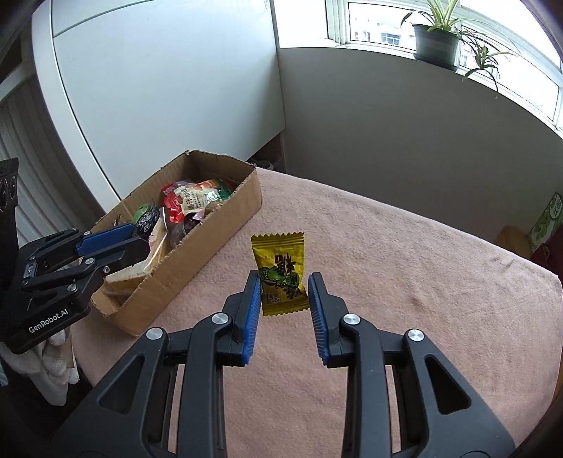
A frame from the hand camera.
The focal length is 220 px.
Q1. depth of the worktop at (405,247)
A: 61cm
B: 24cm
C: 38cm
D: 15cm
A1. B

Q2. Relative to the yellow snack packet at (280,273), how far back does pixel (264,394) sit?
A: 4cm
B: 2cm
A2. A

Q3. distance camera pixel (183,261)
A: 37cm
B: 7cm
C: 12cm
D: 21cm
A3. D

